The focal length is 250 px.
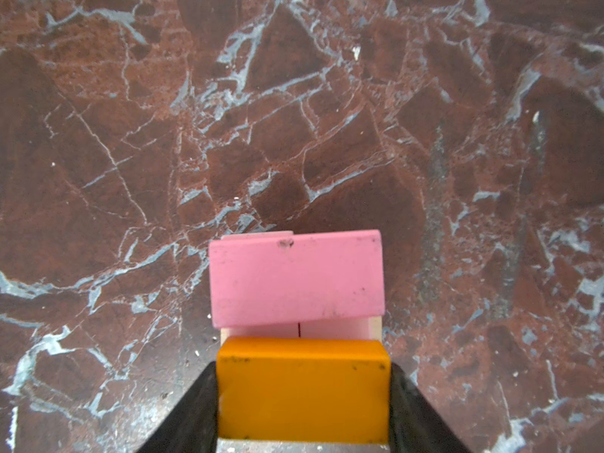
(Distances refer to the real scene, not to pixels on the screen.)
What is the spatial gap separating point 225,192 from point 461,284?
0.436 ft

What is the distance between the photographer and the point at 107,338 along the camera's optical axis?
5.11 inches

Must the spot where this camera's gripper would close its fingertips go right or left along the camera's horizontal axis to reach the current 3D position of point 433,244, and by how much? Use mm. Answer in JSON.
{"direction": "right", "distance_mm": 72}

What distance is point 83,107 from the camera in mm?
132

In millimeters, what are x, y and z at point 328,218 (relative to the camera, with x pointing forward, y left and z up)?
(135, -14, 4)

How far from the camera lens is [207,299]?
132 mm

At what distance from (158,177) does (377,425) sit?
0.459 ft

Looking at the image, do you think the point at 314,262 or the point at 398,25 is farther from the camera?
the point at 398,25

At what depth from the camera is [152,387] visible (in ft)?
0.426

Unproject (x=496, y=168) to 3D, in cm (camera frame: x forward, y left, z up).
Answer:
(13.9, -10.5, 2.9)

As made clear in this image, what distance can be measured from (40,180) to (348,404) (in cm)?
17.5

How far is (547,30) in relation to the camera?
141 millimetres

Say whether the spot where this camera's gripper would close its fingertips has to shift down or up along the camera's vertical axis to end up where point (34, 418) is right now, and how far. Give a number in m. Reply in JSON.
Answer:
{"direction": "down", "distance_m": 0.040}

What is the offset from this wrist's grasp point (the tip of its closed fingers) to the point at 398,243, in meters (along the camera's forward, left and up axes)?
(0.042, -0.053, 0.042)

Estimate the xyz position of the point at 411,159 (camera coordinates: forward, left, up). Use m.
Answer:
(0.137, -0.058, 0.033)

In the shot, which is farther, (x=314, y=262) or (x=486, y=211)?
(x=486, y=211)

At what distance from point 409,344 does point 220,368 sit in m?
0.099

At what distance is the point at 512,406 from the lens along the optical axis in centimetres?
13.6

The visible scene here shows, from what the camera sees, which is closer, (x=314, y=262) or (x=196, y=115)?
(x=314, y=262)

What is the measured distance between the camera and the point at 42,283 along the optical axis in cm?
12.9

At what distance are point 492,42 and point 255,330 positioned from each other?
18.2 cm

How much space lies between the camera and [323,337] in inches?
3.72

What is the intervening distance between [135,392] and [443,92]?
218 mm

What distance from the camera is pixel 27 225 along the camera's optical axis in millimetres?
129

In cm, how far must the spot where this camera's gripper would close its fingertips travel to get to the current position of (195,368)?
6.7
